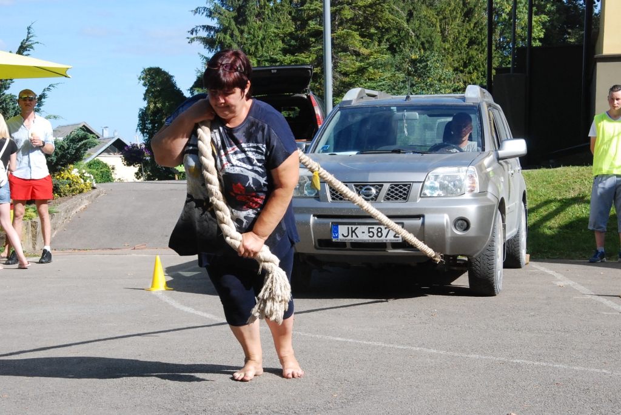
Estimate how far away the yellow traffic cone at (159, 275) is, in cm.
775.0
